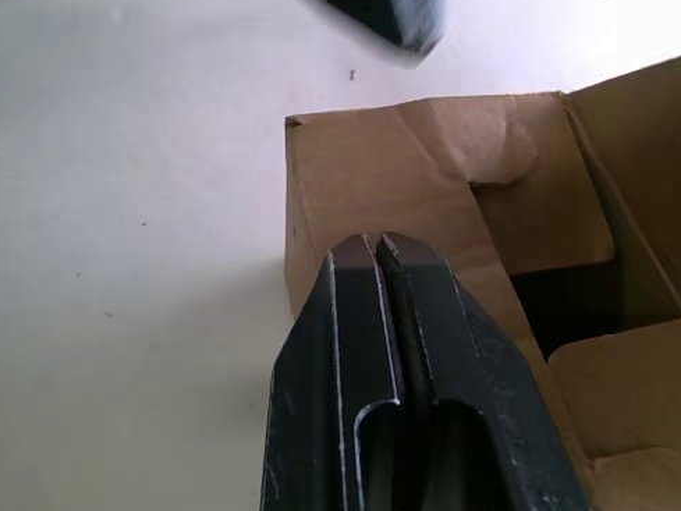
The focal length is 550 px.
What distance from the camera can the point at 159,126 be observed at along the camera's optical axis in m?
0.207

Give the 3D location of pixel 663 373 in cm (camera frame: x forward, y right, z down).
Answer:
(9.4, 5.5, 2.0)

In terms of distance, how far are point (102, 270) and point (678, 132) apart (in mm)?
165

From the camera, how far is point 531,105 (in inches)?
5.17

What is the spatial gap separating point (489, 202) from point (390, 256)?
4.4cm

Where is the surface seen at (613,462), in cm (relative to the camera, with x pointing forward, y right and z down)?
(8.6, 4.2, 3.2)

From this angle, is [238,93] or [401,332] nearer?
[401,332]

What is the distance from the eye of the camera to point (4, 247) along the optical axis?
0.591ft

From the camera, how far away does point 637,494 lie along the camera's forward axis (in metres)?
0.084

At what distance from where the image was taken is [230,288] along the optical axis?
0.571 ft

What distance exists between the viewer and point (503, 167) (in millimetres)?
118

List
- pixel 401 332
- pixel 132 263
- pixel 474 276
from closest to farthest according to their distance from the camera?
pixel 401 332, pixel 474 276, pixel 132 263

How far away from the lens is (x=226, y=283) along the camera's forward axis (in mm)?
175

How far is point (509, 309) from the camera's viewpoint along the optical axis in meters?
0.100

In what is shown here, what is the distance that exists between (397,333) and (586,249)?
2.67 inches

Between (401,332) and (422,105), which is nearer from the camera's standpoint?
(401,332)

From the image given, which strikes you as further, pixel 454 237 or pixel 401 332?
pixel 454 237

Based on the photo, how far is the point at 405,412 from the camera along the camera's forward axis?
62 millimetres

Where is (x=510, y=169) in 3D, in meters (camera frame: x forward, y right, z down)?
(0.119, 0.037, -0.019)

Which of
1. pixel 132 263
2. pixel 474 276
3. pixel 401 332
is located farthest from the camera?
pixel 132 263

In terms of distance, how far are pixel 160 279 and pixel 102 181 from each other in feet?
0.159

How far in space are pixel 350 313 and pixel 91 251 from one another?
140mm

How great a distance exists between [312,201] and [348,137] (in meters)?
0.018
